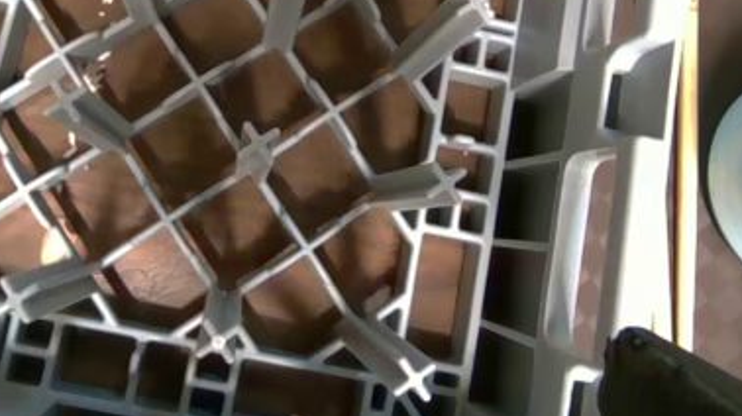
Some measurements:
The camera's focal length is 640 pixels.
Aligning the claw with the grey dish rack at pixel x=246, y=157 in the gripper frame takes 1.4 centimetres to the left and 3.4 centimetres down.
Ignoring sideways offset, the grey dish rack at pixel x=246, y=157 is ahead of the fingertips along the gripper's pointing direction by 13.1 centimetres.
